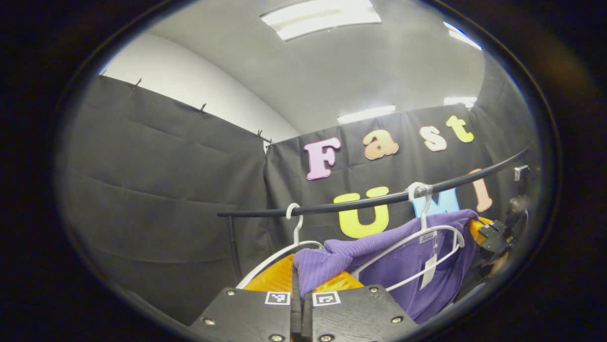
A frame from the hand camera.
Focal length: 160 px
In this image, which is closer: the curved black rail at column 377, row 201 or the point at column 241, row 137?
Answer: curved black rail at column 377, row 201
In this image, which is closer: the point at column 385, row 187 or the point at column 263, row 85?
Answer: point at column 385, row 187
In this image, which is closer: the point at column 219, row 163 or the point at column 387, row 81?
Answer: point at column 219, row 163
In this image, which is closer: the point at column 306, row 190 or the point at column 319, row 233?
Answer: point at column 319, row 233
